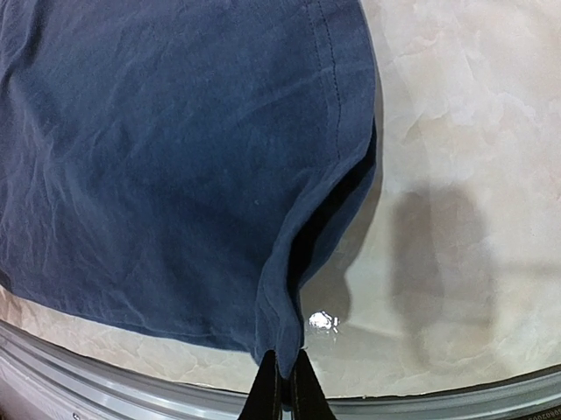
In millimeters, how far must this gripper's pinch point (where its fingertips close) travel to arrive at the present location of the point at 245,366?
62

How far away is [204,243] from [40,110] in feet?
0.57

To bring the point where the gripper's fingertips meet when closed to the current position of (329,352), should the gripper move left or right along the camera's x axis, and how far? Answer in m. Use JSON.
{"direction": "right", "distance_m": 0.021}

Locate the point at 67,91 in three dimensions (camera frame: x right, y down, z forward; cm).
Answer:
(-14.7, -8.1, 15.8)

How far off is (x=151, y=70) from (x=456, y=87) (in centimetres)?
14.7

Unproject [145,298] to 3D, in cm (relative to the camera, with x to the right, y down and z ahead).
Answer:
(-7.7, 5.1, 15.2)

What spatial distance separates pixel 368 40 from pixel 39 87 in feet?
0.78

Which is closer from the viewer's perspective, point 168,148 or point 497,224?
point 497,224

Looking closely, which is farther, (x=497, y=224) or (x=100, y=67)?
(x=100, y=67)

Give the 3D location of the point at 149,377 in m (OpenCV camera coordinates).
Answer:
(-0.090, 0.115, 0.168)

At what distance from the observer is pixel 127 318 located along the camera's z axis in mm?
161

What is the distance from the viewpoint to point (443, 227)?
109 mm

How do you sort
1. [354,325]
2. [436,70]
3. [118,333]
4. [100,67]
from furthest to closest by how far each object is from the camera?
[118,333]
[100,67]
[354,325]
[436,70]

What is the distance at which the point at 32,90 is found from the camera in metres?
0.17

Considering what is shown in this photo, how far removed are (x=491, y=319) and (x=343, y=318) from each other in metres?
0.07

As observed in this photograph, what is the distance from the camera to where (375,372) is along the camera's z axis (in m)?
0.12

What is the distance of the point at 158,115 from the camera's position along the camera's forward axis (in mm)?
137

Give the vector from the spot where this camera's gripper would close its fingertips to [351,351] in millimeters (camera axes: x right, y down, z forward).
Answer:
(31, 14, 33)

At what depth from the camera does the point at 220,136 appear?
0.13 metres

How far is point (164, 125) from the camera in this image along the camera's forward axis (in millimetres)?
136

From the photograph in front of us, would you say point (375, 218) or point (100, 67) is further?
point (100, 67)

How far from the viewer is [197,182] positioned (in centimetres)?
13.4

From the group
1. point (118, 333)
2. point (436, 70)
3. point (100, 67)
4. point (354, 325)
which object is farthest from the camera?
point (118, 333)

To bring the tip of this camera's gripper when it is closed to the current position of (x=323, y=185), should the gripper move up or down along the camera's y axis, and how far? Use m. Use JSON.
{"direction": "up", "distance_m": 0.062}

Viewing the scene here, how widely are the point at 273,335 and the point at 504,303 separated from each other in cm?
10.6

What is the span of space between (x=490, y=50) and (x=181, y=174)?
15.2 cm

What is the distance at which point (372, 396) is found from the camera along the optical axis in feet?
0.42
